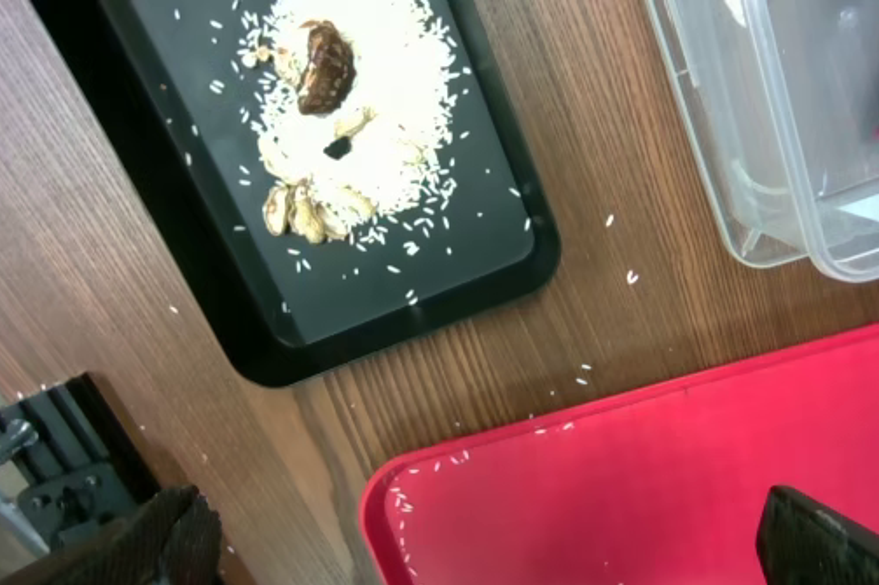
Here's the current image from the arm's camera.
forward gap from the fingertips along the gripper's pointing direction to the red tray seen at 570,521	0.206 metres
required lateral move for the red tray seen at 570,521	Right
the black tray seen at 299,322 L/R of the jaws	Left
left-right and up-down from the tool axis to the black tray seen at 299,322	0.112 metres left, 0.080 metres down
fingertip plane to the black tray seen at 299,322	0.230 metres
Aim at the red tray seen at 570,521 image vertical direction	Down
